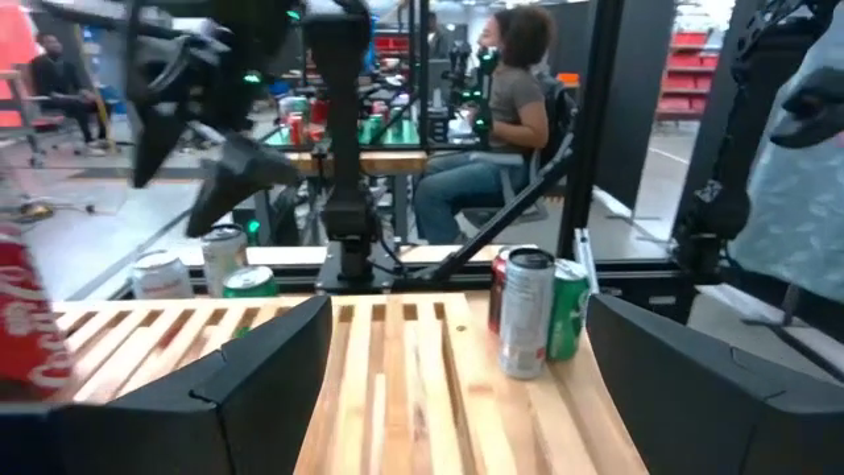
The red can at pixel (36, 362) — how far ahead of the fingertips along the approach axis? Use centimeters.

14.1 cm in the pointing direction.

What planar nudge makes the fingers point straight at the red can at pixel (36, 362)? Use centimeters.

27.0 cm left and 11.8 cm down, then it's aligned.

